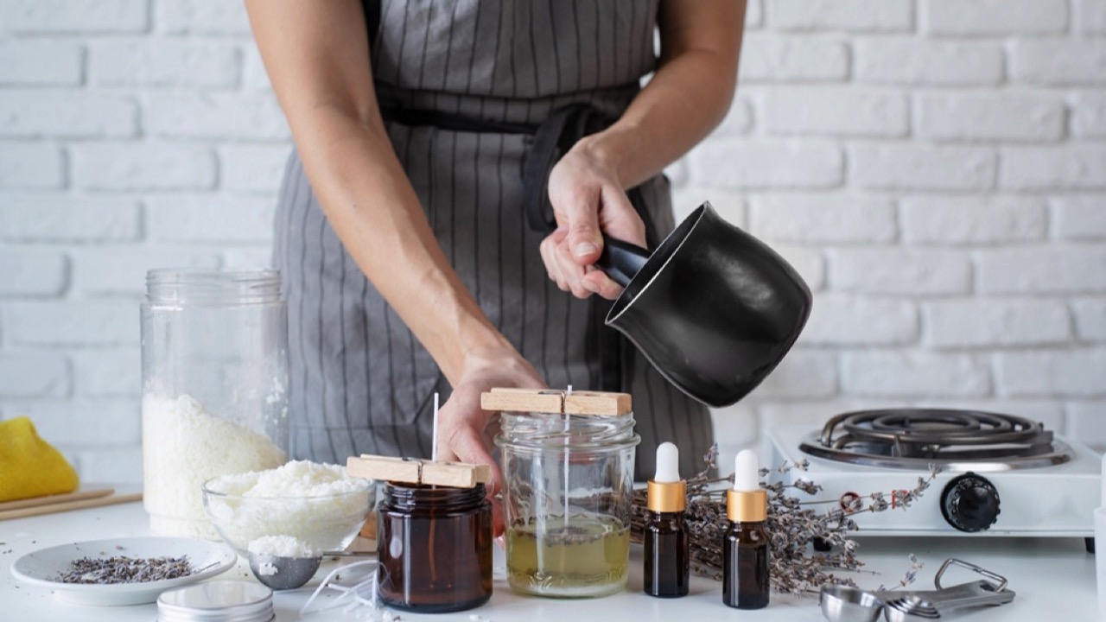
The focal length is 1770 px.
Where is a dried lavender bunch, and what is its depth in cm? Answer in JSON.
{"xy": [782, 528], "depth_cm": 110.3}
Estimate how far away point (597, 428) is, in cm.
109.2
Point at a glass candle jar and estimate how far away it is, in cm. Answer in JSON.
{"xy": [208, 386], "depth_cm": 129.0}
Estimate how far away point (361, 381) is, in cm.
152.6
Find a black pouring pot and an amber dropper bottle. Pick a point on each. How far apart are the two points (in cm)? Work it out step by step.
Black pouring pot: pixel (707, 307), depth ≈ 104.5 cm
Amber dropper bottle: pixel (746, 536), depth ≈ 105.7 cm
Difference in the image plane ≈ 13.9 cm
Depth difference = 105.7 − 104.5 = 1.2 cm
Straight-line distance = √(difference in the image plane² + depth difference²) = √(13.9² + 1.2²) = 14.0 cm
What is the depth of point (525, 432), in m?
1.095
